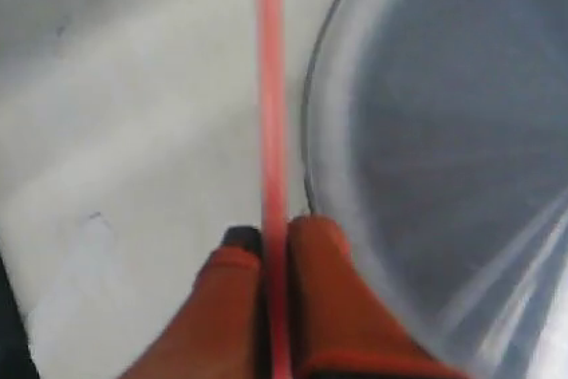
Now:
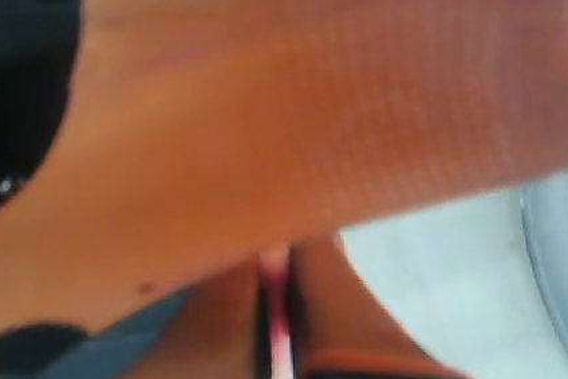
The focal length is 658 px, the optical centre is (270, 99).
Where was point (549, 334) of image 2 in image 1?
hidden
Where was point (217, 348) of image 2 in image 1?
on the gripper
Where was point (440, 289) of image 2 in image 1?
hidden
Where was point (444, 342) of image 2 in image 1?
hidden
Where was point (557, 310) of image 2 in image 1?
hidden
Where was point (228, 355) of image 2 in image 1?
on the gripper
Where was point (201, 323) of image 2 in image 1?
on the gripper
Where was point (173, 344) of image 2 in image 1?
on the gripper
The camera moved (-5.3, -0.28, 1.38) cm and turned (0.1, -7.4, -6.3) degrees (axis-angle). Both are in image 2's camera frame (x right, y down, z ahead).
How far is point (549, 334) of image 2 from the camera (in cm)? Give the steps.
Match in image 1: hidden, so can't triangulate
Estimated depth: about 26.5 cm
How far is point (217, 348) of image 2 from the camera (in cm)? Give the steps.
Match in image 1: it moves with the camera, so can't triangulate
Estimated depth: about 7.7 cm
